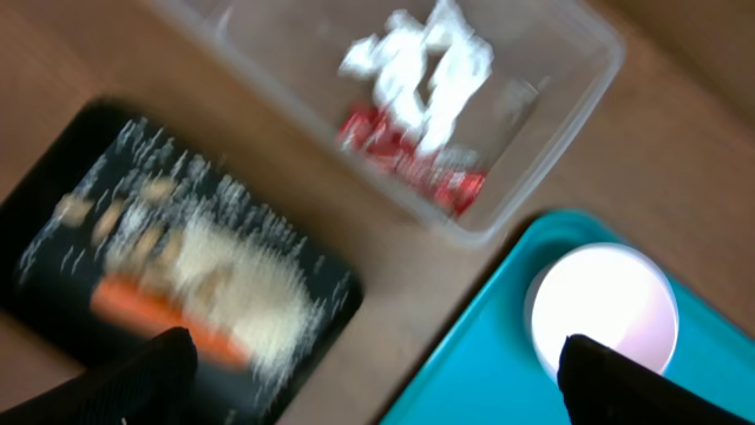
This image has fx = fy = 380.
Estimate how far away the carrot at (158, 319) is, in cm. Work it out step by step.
Physical size ≈ 13.3 cm
Opposite edges: (96, 288), (247, 364)
Size in pixels = √((247 − 96)² + (364 − 288)²) = 169 px
Depth = focal length × physical size / size in pixels = 380 × 13.3 / 169 = 29.9 cm
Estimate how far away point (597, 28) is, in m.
0.27
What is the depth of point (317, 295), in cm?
33.8
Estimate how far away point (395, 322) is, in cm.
34.4
